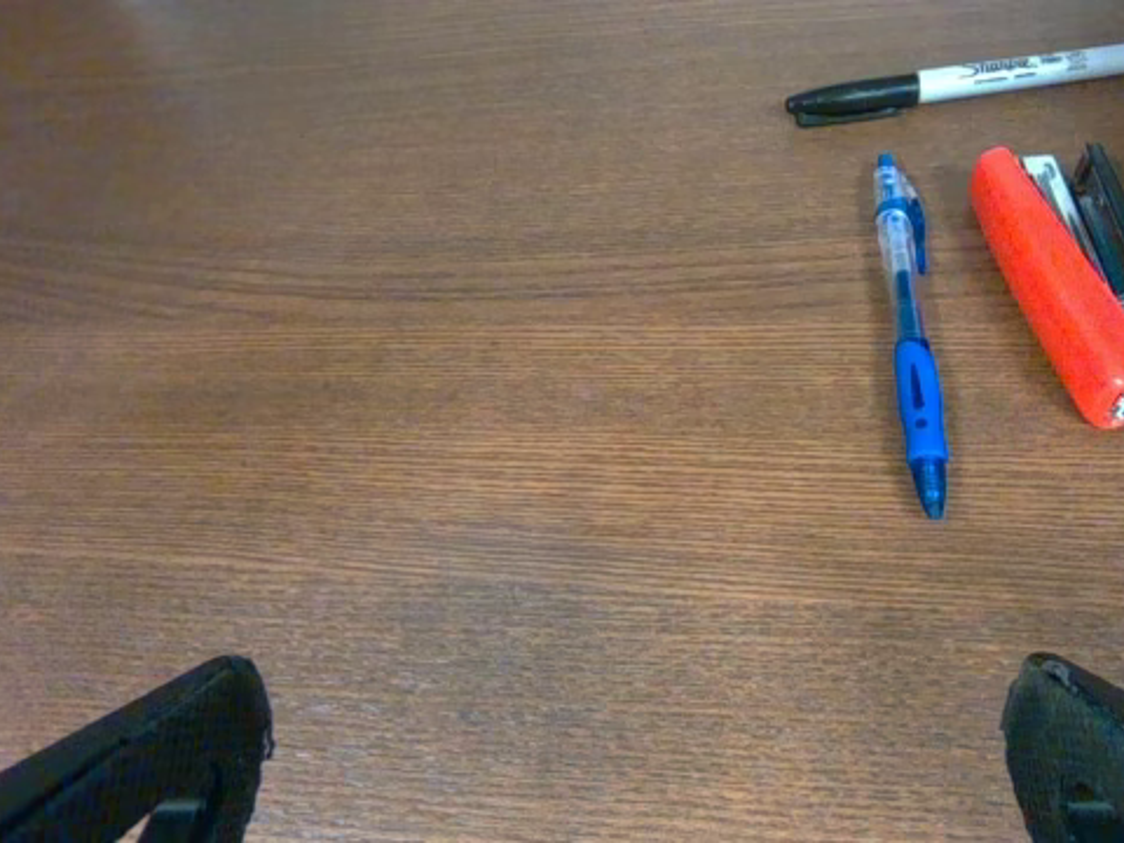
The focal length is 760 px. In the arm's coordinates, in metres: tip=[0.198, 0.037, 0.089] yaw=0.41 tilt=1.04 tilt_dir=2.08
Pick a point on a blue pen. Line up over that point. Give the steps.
Blue pen: pixel (902, 214)
Spot straight below the gripper: (709, 799)
Error right in the picture ≈ 0.073 m
Error up in the picture ≈ 0.179 m
Picture right, in the arm's axes = (cos(yaw), sin(yaw)) = (cos(0.41), sin(0.41)) = (0.917, 0.399)
Picture up, in the arm's axes = (-sin(yaw), cos(yaw)) = (-0.399, 0.917)
Move = error right * picture right + error up * picture up = 0.073 * (0.917, 0.399) + 0.179 * (-0.399, 0.917) = (-0.004, 0.193) m
Target = tip + move = (0.198, 0.037) + (-0.004, 0.193) = (0.194, 0.230) m
Length of the move = sqrt((-0.004)^2 + 0.193^2) = 0.193 m
Already lined up (within 0.02 m)? 0.193 >= 0.02, so no
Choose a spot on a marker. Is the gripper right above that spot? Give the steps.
Marker: pixel (874, 97)
Spot straight below the gripper: (709, 799)
Error right in the picture ≈ 0.075 m
Error up in the picture ≈ 0.245 m
Picture right, in the arm's axes = (cos(yaw), sin(yaw)) = (cos(0.41), sin(0.41)) = (0.917, 0.399)
Picture up, in the arm's axes = (-sin(yaw), cos(yaw)) = (-0.399, 0.917)
Move = error right * picture right + error up * picture up = 0.075 * (0.917, 0.399) + 0.245 * (-0.399, 0.917) = (-0.029, 0.255) m
Target = tip + move = (0.198, 0.037) + (-0.029, 0.255) = (0.169, 0.292) m
Length of the move = sqrt((-0.029)^2 + 0.255^2) = 0.257 m
Lined up (within 0.02 m)? 0.257 >= 0.02, so no
